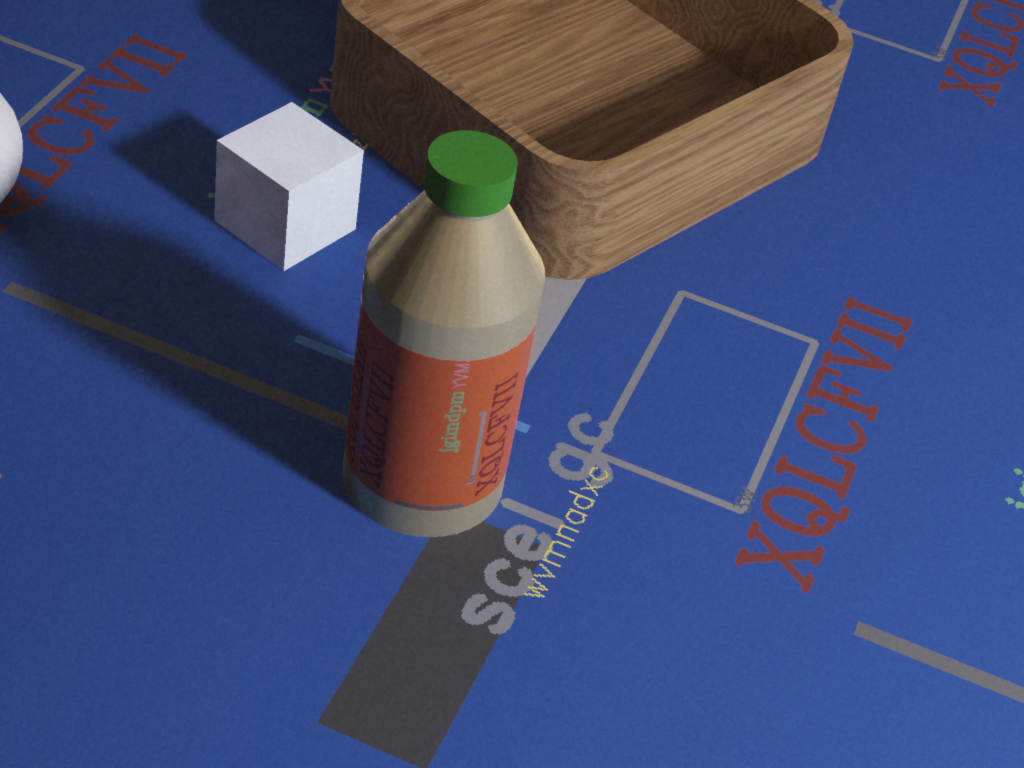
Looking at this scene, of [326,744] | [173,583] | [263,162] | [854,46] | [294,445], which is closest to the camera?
[326,744]

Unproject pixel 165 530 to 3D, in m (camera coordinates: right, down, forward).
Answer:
(-0.128, 0.054, 0.668)

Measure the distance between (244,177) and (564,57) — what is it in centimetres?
22.4

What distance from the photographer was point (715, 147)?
0.81 meters

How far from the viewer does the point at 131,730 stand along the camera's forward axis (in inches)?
23.80

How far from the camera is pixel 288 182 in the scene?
0.75 meters

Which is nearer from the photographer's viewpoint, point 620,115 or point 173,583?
point 173,583

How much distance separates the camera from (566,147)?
0.87m

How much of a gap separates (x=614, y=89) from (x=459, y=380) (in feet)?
1.07

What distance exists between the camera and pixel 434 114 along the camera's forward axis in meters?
0.80

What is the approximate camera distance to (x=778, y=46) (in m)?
0.90

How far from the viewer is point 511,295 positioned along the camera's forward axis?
0.61 meters

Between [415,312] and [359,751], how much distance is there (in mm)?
150

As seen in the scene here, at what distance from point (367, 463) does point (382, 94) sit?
0.23 m

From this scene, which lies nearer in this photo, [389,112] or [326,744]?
[326,744]

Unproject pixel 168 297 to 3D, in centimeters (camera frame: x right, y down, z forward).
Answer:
(-14.4, -3.6, 75.7)

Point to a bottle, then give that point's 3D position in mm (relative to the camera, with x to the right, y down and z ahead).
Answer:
[443, 345], at (-23, -13, 614)

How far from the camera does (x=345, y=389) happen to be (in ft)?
2.41
